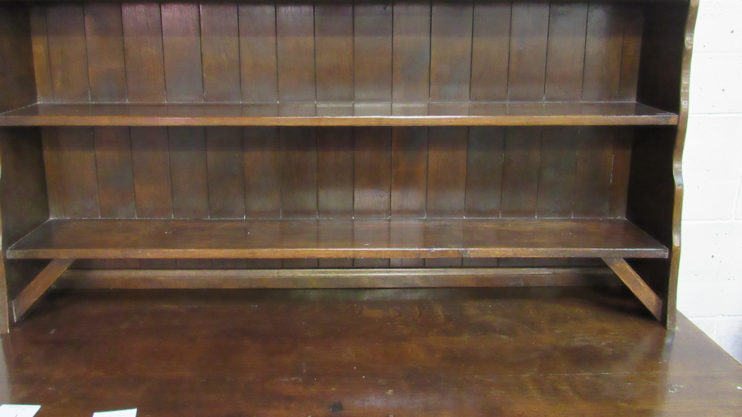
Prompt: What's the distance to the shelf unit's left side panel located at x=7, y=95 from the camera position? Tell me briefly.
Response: Looks like 1042 millimeters.

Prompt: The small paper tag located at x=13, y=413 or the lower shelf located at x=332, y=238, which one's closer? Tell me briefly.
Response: The small paper tag, by the look of it.

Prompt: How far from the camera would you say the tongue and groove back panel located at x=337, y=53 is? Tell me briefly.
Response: Somewhere near 1130 millimeters.

